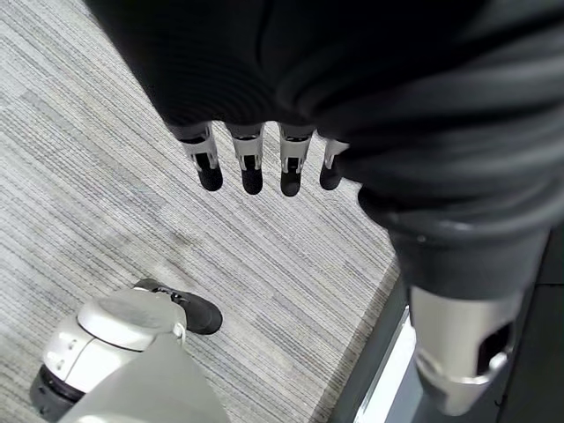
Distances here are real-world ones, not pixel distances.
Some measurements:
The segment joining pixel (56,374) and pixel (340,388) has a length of 596 millimeters.
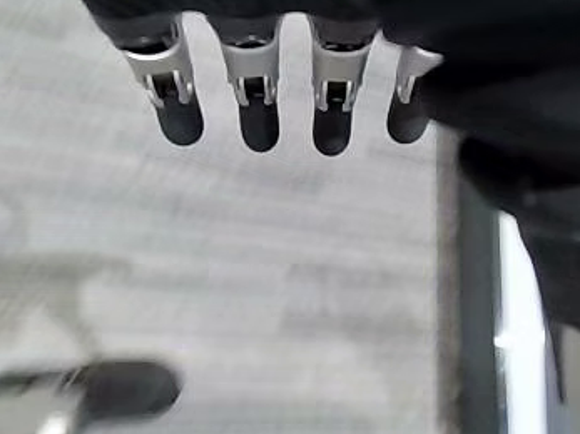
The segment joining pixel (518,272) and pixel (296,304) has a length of 268 millimeters.
